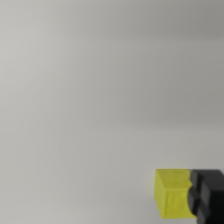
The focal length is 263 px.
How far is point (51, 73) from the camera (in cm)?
40.2
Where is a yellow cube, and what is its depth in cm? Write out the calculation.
Pixel: (173, 193)
Edges: (174, 169), (174, 218)
Size in pixels = 218 - 169 = 49 px
Actual size ≈ 7.5 cm
Depth = focal length × actual size / size in pixels = 263 × 7.5 / 49 = 40.3 cm
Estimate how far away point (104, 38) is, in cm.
38.6
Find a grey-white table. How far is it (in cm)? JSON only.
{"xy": [84, 109], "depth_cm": 41.7}
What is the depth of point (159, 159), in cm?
44.1
